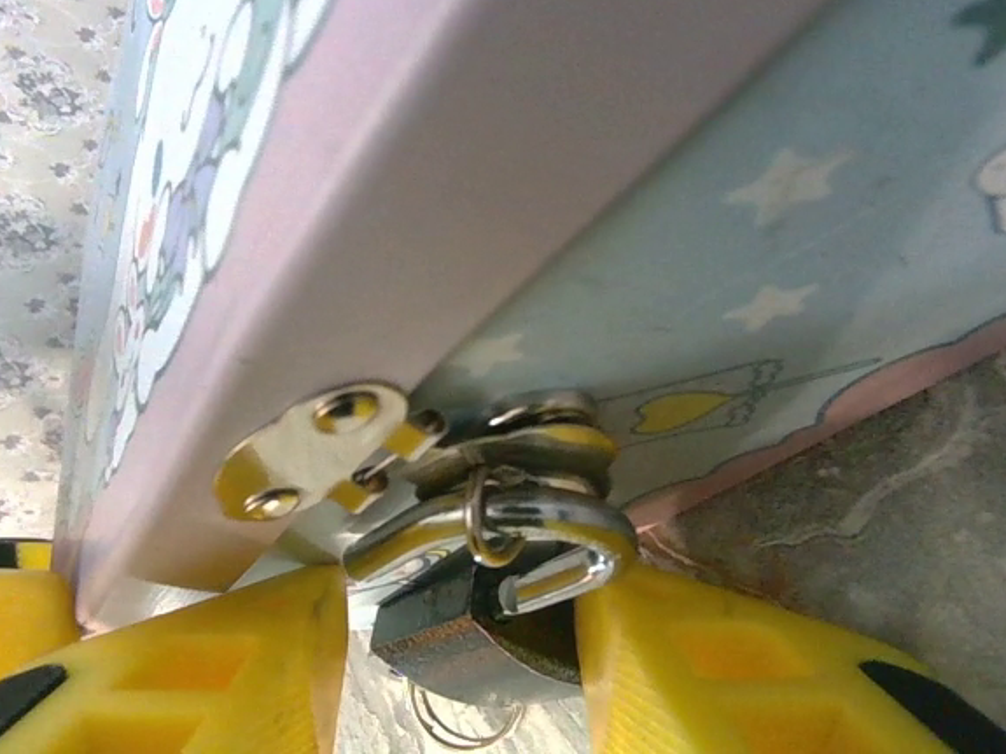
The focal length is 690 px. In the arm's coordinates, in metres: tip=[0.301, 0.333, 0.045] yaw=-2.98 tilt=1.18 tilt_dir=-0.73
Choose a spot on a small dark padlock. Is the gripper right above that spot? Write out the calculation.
Small dark padlock: at (471, 649)
Going straight down, the gripper lands at: (463, 593)
Offset right in the picture ≈ 0.001 m
Offset up in the picture ≈ -0.007 m
Picture right, in the arm's axes = (cos(yaw), sin(yaw)) = (cos(-2.98), sin(-2.98)) = (-0.987, -0.161)
Picture up, in the arm's axes = (-sin(yaw), cos(yaw)) = (0.161, -0.987)
Move = offset right * picture right + offset up * picture up = 0.001 * (-0.987, -0.161) + (-0.007) * (0.161, -0.987) = (-0.002, 0.007) m
Goal = tip + move = (0.301, 0.333) + (-0.002, 0.007) = (0.299, 0.340) m
Distance to move = sqrt((-0.002)^2 + 0.007^2) = 0.007 m
Lined up (within 0.02 m)? 0.007 < 0.02, so yes
